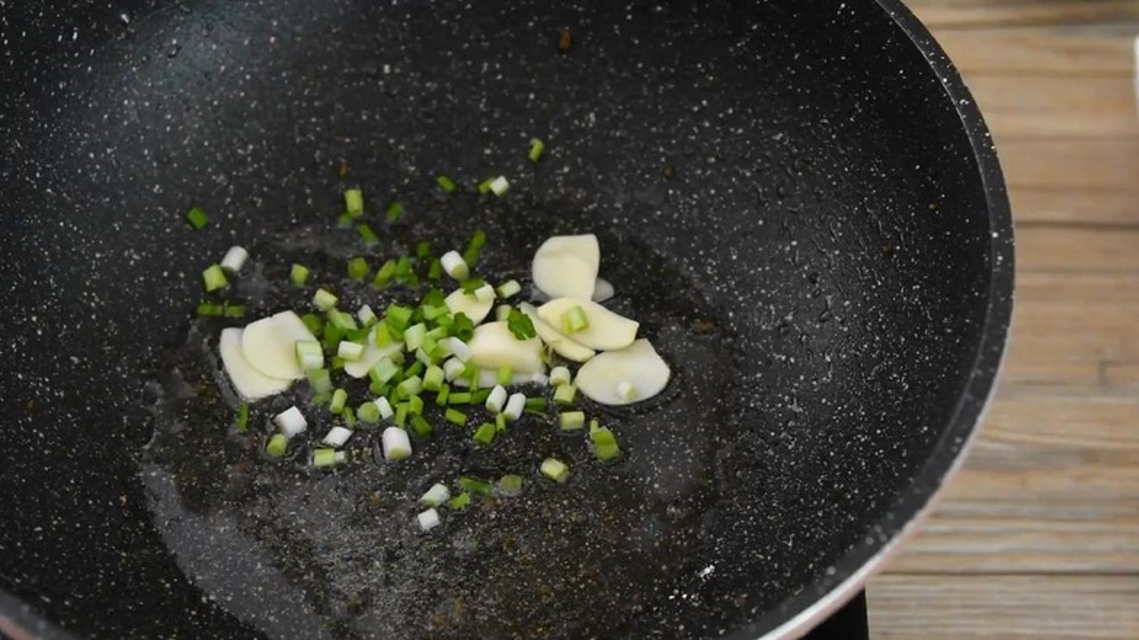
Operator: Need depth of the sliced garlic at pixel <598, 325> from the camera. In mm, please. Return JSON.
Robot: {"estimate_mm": 475}
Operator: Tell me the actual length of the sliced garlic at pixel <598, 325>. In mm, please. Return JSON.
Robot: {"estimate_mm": 25}
